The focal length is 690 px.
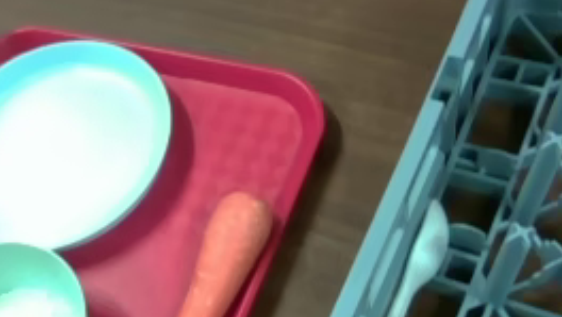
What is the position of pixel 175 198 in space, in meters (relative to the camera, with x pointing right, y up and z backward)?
(-0.072, -0.028, -0.468)

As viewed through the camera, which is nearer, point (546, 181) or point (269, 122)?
point (546, 181)

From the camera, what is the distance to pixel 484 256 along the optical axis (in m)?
0.403

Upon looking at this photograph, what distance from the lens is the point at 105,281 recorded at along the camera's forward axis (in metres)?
0.437

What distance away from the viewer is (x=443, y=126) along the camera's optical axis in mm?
386

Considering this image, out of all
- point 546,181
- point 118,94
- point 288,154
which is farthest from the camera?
point 118,94

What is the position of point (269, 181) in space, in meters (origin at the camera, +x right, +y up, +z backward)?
(-0.009, -0.016, -0.467)

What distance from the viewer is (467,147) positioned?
1.466 ft

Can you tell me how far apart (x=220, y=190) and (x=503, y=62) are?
0.196m

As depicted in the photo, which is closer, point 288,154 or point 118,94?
point 288,154

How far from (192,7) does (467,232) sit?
287mm

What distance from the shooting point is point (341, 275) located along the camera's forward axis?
0.428m

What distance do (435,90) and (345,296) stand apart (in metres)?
0.121

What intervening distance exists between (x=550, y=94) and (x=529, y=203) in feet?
0.320

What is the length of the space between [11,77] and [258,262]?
10.25 inches

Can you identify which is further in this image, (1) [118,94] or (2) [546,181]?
(1) [118,94]

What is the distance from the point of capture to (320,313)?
414mm

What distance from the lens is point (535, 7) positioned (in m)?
0.494

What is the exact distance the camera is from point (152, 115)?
1.629ft

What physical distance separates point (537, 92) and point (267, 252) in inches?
7.49

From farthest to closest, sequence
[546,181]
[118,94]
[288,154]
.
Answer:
[118,94] → [288,154] → [546,181]

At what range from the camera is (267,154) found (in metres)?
0.480

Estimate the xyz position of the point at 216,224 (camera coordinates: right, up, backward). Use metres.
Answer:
(-0.040, -0.040, -0.416)
